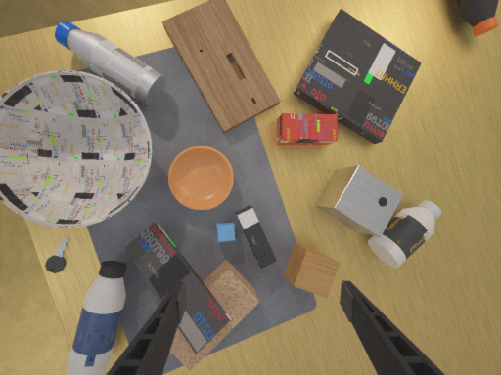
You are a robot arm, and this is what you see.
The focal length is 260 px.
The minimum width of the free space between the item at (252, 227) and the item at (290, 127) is 10 cm.
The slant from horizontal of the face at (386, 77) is 0°.
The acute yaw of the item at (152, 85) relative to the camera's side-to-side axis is 32°.
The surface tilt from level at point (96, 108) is 46°.
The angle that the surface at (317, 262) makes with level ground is 0°.
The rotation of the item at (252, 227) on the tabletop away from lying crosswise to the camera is 66°.
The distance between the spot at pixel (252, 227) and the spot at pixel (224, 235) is 4 cm.
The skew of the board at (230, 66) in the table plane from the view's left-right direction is 60°.
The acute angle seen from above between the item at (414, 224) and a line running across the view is 39°.
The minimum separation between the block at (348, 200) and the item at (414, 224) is 2 cm.
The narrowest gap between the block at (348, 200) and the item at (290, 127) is 4 cm.
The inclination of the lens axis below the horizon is 82°.
